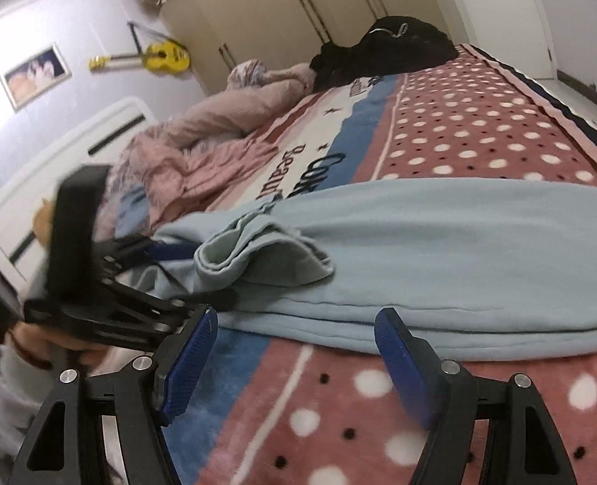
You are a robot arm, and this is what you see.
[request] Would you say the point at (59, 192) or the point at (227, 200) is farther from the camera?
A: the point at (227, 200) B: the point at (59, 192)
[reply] A
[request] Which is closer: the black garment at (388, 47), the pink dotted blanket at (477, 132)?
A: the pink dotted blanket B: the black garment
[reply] A
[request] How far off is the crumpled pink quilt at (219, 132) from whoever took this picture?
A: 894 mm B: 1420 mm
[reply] A
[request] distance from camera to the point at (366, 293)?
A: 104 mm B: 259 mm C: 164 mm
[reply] C
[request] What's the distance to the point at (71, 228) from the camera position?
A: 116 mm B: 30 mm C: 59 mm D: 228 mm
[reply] A
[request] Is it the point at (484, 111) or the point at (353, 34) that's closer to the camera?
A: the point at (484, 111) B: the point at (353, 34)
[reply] A
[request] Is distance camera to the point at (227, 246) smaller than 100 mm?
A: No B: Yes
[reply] A
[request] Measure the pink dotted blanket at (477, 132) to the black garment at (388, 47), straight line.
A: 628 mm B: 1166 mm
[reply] A
